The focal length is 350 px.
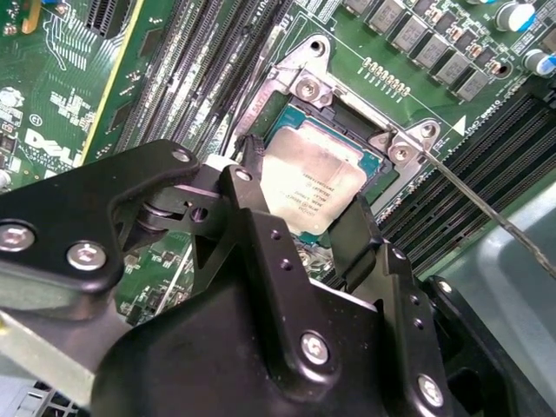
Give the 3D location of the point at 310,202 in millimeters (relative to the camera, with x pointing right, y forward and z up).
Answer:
(15, 152, 1)

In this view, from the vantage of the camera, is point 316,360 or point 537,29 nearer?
point 316,360

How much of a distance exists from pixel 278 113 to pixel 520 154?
0.10 m

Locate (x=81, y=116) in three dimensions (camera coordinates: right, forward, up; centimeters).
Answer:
(-8.2, 14.3, 3.7)

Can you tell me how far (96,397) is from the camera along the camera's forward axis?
53mm

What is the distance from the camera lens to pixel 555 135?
0.14 meters

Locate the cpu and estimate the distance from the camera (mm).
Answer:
(317, 178), 146 mm

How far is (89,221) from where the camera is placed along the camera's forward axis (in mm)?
71

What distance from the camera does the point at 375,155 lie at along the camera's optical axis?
0.14 metres

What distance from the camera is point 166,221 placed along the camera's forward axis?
10.7 centimetres

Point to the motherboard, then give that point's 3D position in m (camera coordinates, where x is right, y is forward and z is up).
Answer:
(52, 87), at (-0.090, 0.137, 0.048)

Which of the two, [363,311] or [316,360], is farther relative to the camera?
[363,311]

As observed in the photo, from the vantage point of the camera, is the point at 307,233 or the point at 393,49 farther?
the point at 307,233

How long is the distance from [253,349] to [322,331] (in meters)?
0.01

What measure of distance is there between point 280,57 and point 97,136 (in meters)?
0.07

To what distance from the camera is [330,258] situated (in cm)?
17.7

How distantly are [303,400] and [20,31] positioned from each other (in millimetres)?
154

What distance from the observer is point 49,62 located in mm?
131

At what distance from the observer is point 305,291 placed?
0.08 metres
